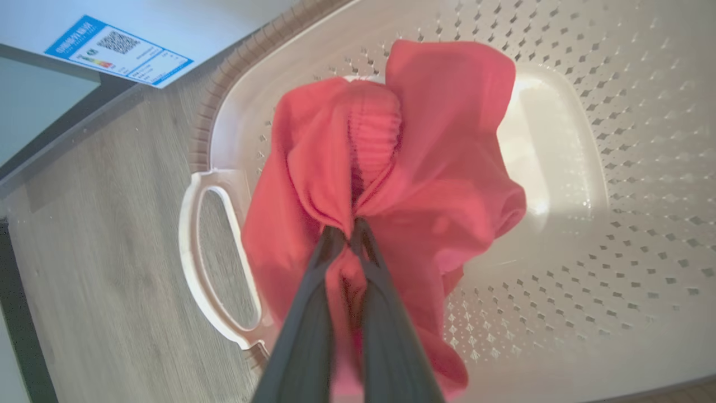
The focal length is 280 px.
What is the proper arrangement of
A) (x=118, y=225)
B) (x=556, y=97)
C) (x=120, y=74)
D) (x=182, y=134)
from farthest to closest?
(x=118, y=225)
(x=182, y=134)
(x=120, y=74)
(x=556, y=97)

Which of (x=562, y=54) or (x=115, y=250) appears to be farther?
(x=115, y=250)

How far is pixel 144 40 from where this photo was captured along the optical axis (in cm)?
22.9

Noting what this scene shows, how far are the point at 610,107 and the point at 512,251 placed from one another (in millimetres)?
146

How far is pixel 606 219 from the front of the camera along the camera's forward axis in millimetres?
208

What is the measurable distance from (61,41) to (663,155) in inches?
16.47

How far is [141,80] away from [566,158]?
1.365 ft

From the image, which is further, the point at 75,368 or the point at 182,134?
the point at 75,368

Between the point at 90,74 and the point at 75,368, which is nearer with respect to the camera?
the point at 90,74

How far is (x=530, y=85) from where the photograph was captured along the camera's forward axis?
0.711 ft

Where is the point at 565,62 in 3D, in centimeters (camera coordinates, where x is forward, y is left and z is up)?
(17.7, -13.6, 8.5)

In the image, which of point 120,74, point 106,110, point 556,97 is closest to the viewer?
point 556,97

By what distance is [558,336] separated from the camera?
7.48 inches

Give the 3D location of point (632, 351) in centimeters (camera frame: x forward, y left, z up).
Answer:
(14.8, -15.7, -9.1)

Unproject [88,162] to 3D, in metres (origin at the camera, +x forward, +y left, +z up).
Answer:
(0.503, 0.510, 0.057)

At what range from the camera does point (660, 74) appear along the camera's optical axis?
13.0 centimetres

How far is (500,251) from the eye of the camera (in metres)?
0.268

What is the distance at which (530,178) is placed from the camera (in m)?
0.255

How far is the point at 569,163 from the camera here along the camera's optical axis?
0.747 feet

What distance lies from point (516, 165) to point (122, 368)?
0.726 meters

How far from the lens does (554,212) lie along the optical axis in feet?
0.822

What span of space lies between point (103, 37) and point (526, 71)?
0.334 meters

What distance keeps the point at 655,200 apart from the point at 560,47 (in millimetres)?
111
